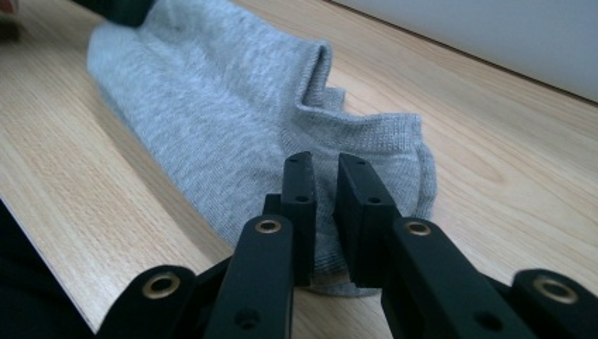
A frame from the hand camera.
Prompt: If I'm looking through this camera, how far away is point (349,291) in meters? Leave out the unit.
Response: 0.092

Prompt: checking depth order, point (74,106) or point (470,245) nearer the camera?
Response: point (470,245)

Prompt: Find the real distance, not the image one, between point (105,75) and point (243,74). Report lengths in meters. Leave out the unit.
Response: 0.060

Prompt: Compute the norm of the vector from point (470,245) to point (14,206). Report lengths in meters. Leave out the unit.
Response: 0.165

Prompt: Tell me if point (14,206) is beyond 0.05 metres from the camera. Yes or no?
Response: yes

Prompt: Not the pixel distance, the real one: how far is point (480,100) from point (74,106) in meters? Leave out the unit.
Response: 0.190

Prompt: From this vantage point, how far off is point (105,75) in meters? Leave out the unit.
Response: 0.130

